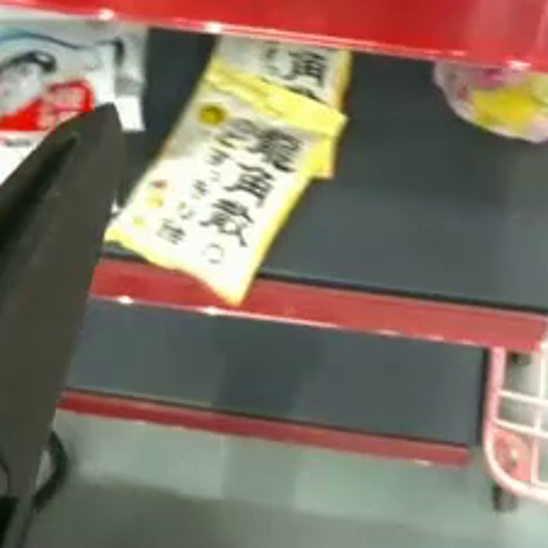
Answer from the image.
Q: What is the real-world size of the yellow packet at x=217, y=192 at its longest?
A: 7.2 inches
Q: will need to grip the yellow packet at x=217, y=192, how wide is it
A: 4.8 inches
